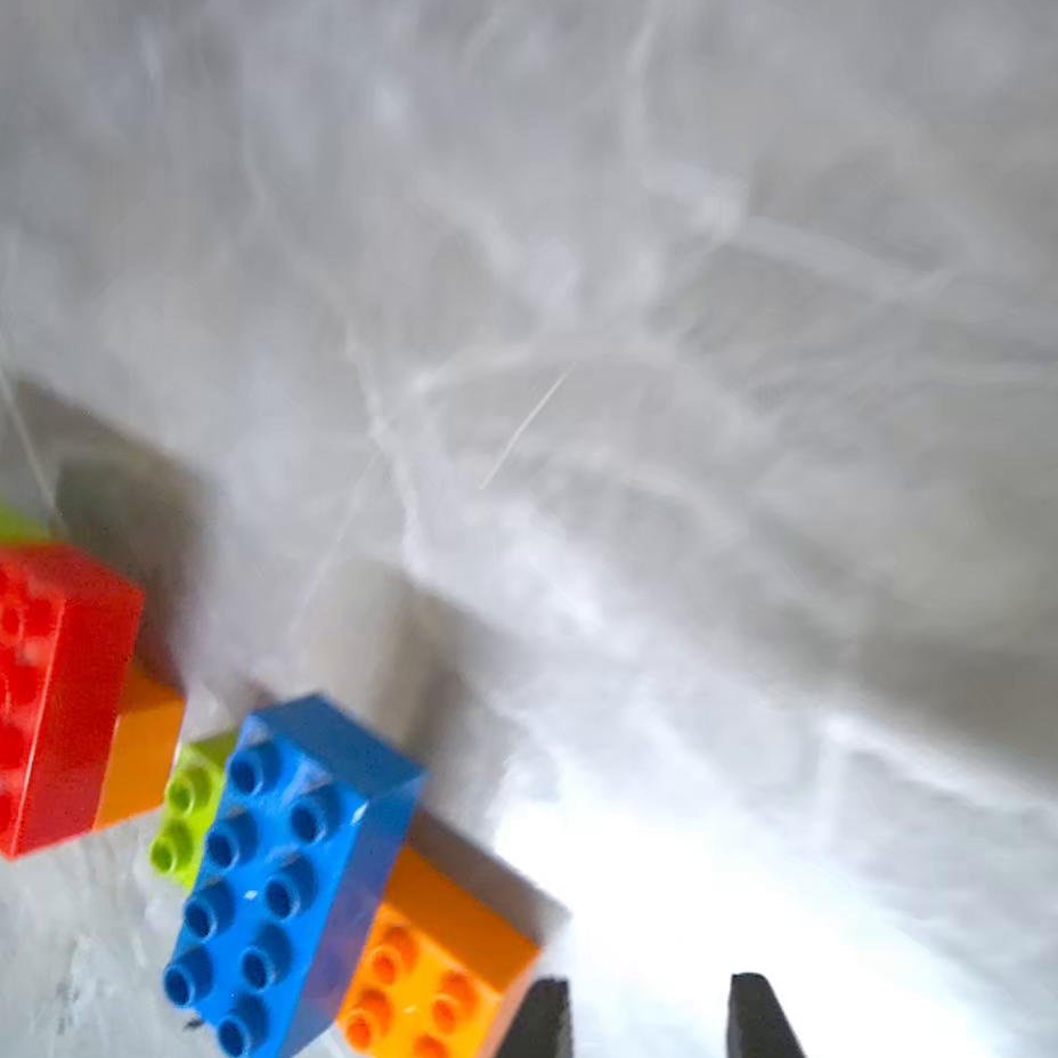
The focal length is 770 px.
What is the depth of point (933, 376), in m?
0.138
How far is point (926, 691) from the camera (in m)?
0.142
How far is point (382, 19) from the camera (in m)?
0.174
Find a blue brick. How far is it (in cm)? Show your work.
Position in the image: (308, 833)
Edge pixels: (202, 851), (374, 914)
Apparent size = √((374 - 202)² + (914 - 851)²) = 183 px
True size ≈ 3.6 cm
Depth = focal length · true size / apparent size = 770 · 3.6 / 183 = 15.1 cm
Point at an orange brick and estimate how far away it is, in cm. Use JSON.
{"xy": [445, 962], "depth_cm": 16.2}
